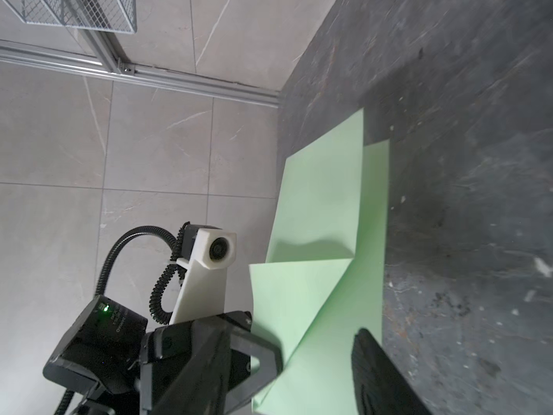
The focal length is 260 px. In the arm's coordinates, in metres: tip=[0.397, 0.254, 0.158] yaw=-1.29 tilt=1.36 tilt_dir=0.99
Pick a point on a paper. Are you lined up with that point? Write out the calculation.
Paper: pixel (318, 279)
Spot straight below the gripper: (547, 324)
Gap right in the picture ≈ -0.052 m
Gap up in the picture ≈ 0.023 m
Picture right, in the arm's axes = (cos(yaw), sin(yaw)) = (cos(-1.29), sin(-1.29)) = (0.277, -0.961)
Picture up, in the arm's axes = (-sin(yaw), cos(yaw)) = (0.961, 0.277)
Move = gap right × picture right + gap up × picture up = -0.052 × (0.277, -0.961) + 0.023 × (0.961, 0.277) = (0.008, 0.056) m
Target = tip + move = (0.397, 0.254) + (0.008, 0.056) = (0.405, 0.310) m
Distance to move = √(0.008² + 0.056²) = 0.057 m
Lined up (within 0.02 m)? 0.057 ≥ 0.02, so no
